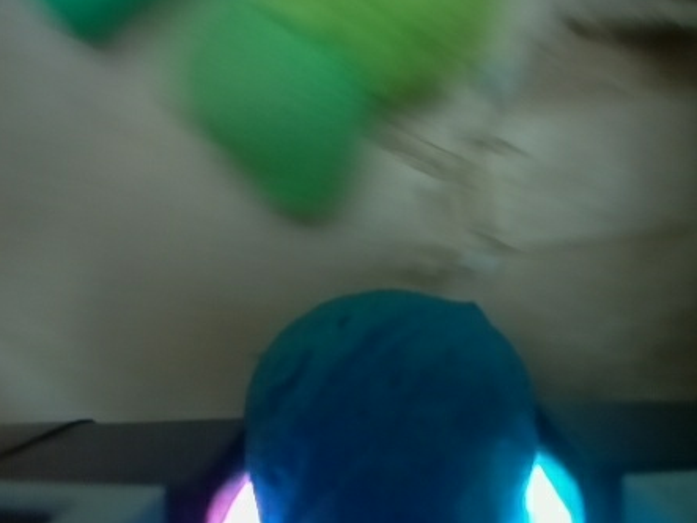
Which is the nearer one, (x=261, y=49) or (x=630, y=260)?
(x=261, y=49)

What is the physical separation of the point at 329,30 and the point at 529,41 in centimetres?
4.8

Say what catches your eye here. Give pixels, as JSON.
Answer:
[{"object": "blue ball", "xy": [390, 449]}]

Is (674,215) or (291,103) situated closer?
(291,103)

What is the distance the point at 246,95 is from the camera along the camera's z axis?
80mm

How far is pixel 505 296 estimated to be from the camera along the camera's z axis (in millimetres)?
116

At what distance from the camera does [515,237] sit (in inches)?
4.43

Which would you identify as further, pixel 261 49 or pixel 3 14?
pixel 3 14

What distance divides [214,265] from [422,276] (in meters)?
0.046

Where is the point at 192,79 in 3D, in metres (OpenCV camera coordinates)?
(-0.024, -0.028, 0.081)

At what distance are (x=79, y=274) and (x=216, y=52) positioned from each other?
0.065 metres

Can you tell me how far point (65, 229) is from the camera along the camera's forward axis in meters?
0.114

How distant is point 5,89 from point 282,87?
0.069m

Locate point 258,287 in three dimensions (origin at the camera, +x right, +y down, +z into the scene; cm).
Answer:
(-2.0, 0.6, 11.8)

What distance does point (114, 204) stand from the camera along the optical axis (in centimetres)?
11.3

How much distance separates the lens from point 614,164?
107 mm

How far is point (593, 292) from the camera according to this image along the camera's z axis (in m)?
0.113

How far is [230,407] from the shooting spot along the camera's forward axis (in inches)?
4.86
